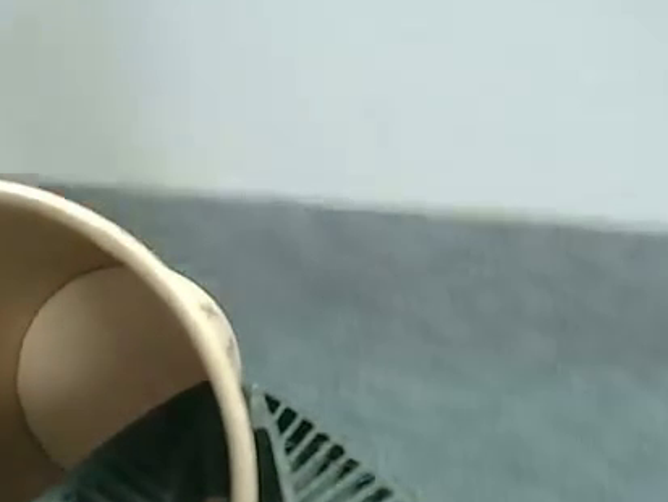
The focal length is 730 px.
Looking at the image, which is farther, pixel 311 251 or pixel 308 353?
pixel 311 251

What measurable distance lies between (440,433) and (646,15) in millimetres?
229

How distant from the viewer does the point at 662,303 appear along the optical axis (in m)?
0.446

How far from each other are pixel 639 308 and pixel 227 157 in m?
0.261

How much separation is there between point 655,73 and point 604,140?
46mm

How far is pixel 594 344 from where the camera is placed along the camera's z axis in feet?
1.404

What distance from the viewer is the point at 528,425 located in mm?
397

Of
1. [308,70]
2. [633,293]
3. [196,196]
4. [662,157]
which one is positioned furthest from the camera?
[196,196]

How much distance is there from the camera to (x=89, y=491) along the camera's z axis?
0.094 meters

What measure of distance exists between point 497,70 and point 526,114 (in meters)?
0.034

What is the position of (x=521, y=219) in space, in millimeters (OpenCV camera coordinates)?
(120, -20, 476)

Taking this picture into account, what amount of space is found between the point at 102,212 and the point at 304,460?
0.407m

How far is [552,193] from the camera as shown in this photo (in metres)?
0.445

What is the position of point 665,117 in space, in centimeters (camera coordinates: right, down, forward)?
(17.4, -7.0, 39.7)

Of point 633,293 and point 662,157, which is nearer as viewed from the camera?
point 662,157

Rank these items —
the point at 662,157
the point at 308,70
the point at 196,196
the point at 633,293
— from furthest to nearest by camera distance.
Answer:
1. the point at 196,196
2. the point at 633,293
3. the point at 662,157
4. the point at 308,70

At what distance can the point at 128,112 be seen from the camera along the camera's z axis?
41.9 centimetres

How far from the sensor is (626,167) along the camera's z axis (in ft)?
1.395

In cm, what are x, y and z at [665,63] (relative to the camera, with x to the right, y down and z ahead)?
(16.3, -9.2, 37.1)

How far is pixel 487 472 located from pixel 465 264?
0.131 m

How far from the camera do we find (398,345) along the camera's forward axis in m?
0.425

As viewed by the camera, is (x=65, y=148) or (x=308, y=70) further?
(x=65, y=148)

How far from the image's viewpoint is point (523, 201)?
452 millimetres
